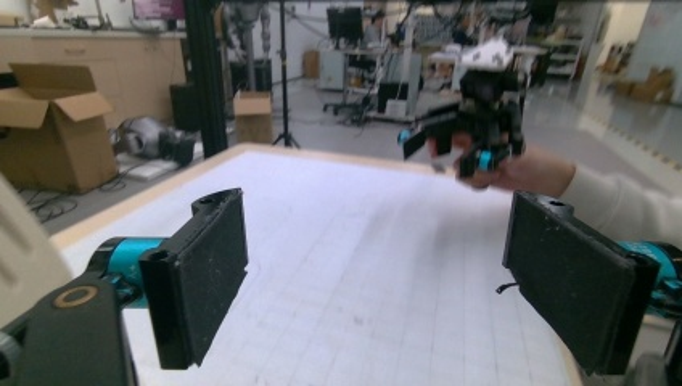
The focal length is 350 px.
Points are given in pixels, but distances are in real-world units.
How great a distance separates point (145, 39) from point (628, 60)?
6164 millimetres

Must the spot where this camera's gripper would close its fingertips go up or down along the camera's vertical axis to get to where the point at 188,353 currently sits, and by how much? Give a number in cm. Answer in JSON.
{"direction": "down", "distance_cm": 2.4}

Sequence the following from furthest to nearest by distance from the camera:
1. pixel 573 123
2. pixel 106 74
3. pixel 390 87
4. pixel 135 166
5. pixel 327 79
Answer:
pixel 327 79 → pixel 573 123 → pixel 390 87 → pixel 106 74 → pixel 135 166

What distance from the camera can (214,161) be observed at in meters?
0.702

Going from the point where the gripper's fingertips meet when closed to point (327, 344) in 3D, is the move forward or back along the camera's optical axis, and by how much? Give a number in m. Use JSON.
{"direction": "forward", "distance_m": 0.165}

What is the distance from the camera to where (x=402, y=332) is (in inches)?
11.52

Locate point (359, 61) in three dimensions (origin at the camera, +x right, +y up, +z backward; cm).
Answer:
(24.5, 177.2, -471.5)

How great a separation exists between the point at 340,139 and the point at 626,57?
4.789 metres

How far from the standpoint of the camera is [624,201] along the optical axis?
0.404 m

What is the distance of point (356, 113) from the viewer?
382.6 centimetres

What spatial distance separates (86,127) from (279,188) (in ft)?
6.294

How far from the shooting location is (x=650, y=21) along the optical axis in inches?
186.24

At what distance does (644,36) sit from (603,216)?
6.267 meters

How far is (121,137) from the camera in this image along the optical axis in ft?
7.433

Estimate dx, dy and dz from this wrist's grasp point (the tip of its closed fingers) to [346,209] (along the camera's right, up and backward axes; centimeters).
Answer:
(-0.2, -1.6, -37.9)

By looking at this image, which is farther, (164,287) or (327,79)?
(327,79)

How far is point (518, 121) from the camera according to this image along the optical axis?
362mm

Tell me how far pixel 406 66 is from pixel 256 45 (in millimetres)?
1547

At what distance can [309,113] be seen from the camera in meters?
3.922

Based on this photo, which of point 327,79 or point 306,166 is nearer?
point 306,166

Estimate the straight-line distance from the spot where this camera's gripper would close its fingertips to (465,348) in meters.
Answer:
0.223

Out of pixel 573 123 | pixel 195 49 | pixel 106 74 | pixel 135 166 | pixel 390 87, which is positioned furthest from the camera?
pixel 573 123

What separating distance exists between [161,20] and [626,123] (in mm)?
5111

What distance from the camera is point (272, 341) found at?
0.280 m

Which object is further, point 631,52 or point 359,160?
point 631,52

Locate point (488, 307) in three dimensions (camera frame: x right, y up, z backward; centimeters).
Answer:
(13.6, -10.7, -32.2)

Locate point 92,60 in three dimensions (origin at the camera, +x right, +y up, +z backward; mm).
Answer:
(-1786, 953, -2485)
